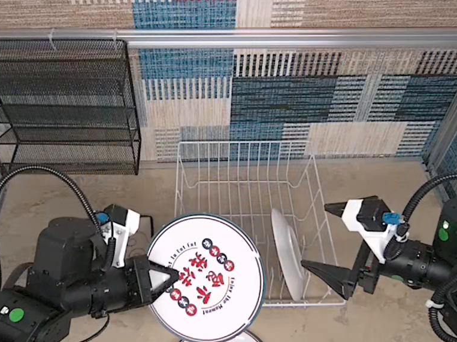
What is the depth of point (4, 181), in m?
0.588
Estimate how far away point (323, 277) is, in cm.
64.0
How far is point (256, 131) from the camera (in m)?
1.194
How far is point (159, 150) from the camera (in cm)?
123.3
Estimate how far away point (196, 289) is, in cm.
69.2
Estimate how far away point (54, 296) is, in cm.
51.8
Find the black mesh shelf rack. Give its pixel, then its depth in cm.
(46, 107), 111.7 cm
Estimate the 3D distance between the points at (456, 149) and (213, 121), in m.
0.624
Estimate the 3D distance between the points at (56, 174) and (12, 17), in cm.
51.4
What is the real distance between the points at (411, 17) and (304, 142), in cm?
38.4
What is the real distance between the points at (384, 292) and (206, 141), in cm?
57.3
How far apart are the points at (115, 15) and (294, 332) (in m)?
0.749
